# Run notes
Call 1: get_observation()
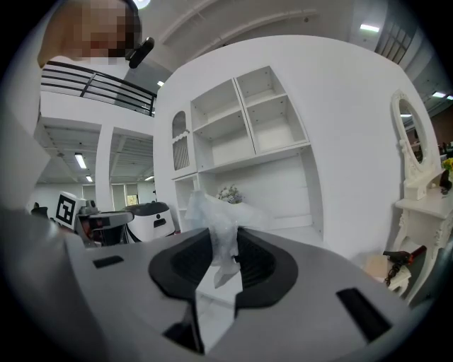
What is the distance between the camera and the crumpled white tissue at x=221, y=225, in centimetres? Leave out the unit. 9.6
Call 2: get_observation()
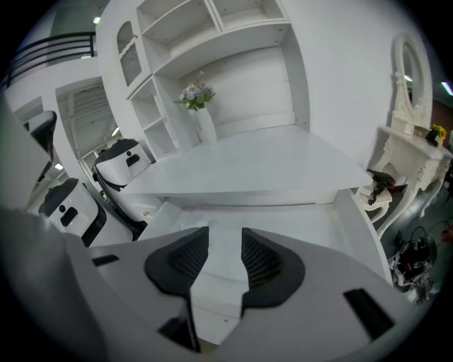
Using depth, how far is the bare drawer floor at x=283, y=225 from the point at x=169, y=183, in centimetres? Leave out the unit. 37.6
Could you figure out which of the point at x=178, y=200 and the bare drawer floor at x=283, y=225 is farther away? point at x=178, y=200
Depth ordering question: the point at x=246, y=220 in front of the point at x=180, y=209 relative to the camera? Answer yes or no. Yes.
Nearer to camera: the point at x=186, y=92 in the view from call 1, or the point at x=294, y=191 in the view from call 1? point at x=294, y=191 in the view from call 1
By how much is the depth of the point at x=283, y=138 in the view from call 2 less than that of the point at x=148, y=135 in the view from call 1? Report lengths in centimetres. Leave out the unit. 142.0
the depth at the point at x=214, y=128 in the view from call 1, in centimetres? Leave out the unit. 77.4
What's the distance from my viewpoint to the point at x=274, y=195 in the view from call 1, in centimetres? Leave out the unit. 74.6
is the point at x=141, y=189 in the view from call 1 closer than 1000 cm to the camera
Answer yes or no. Yes.
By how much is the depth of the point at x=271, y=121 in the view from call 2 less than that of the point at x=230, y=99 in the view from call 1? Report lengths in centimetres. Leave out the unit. 23.0
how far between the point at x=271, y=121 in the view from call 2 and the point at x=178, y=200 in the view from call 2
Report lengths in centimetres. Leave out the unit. 69.4
